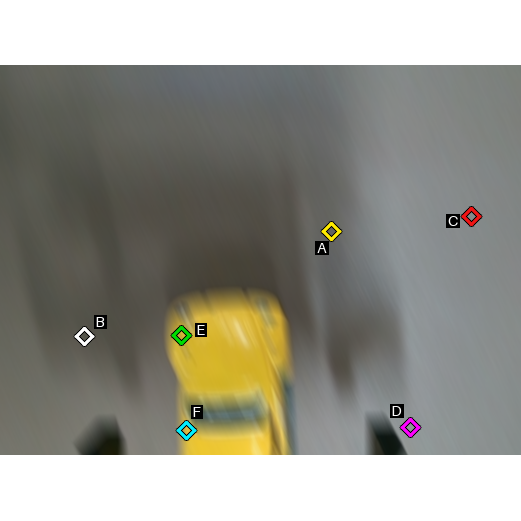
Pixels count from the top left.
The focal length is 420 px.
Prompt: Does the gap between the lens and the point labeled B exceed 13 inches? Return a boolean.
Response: False

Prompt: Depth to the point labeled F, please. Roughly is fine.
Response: 5 inches

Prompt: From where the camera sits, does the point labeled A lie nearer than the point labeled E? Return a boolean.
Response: False

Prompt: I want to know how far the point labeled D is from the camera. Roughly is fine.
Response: 7 inches

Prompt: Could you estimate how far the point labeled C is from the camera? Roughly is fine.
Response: 6 inches

